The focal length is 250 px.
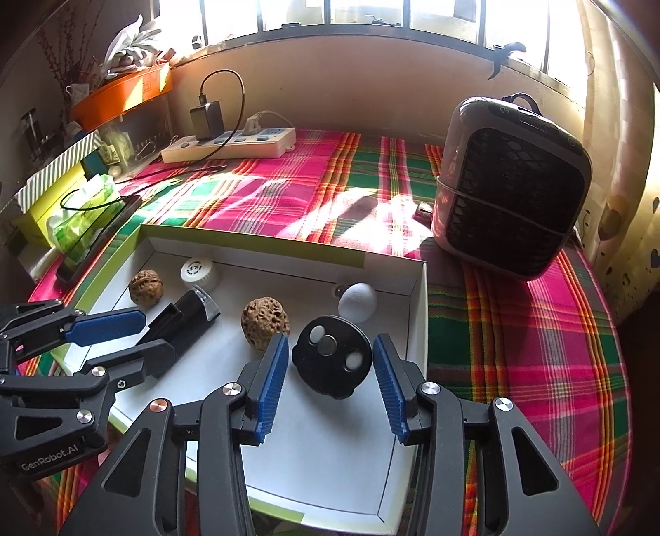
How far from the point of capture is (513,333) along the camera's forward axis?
14.8cm

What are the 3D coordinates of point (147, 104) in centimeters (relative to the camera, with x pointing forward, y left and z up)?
(34.8, 39.4, 37.4)

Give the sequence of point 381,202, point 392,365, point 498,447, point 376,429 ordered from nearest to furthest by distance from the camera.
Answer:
point 498,447 < point 392,365 < point 376,429 < point 381,202

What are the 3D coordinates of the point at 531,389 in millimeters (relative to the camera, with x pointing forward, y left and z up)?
(119, -138, -77)

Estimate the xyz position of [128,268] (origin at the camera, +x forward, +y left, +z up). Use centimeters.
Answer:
(17.7, 17.9, 0.8)

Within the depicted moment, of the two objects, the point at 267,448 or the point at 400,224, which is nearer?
the point at 267,448

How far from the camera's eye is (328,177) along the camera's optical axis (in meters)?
0.289

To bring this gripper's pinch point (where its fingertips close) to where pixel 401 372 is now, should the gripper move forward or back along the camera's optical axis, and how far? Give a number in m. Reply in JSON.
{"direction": "back", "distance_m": 0.042}

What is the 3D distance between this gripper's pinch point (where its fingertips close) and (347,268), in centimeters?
5.6

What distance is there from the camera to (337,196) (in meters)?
0.256

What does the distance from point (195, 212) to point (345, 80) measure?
354 mm

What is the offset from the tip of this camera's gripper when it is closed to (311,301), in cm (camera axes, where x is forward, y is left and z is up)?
(4.0, 1.2, 2.0)

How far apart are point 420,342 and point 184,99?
2.185ft

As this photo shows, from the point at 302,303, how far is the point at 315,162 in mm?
227

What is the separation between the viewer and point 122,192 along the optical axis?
1.028ft

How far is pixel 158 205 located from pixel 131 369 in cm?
26.0

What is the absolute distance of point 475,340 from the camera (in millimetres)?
148

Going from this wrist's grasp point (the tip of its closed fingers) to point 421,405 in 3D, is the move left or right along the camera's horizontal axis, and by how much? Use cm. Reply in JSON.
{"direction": "right", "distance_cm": 3.1}

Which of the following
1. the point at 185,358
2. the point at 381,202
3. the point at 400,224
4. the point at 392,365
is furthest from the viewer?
the point at 381,202

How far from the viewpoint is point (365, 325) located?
157 mm

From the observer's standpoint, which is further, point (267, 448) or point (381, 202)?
point (381, 202)

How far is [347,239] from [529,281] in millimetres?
176

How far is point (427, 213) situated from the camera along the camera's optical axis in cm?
23.0

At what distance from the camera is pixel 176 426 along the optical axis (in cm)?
6.0

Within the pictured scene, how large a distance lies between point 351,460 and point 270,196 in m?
0.246

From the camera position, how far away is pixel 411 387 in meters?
0.078
